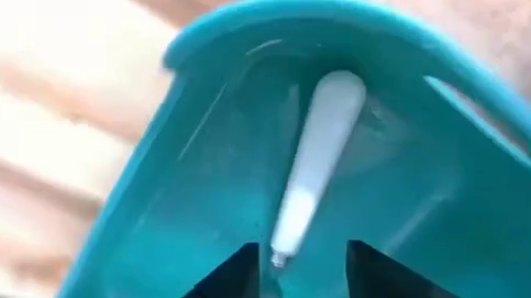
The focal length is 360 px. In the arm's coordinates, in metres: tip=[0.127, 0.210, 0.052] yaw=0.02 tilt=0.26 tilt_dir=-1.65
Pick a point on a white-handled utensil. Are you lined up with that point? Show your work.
White-handled utensil: pixel (312, 152)
Going straight down, the gripper lands at: (298, 167)
Error right in the image ≈ 0.005 m
Error up in the image ≈ 0.007 m
Image right, in the arm's axes = (cos(yaw), sin(yaw)) = (cos(0.02), sin(0.02)) = (1.000, 0.020)
Image up, in the arm's axes = (-sin(yaw), cos(yaw)) = (-0.020, 1.000)
Move = error right × image right + error up × image up = 0.005 × (1.000, 0.020) + 0.007 × (-0.020, 1.000) = (0.005, 0.007) m
New position = tip + move = (0.127, 0.210) + (0.005, 0.007) = (0.132, 0.217) m
Length of the move = √(0.005² + 0.007²) = 0.009 m
Lined up (within 0.02 m)? 0.009 < 0.02, so yes
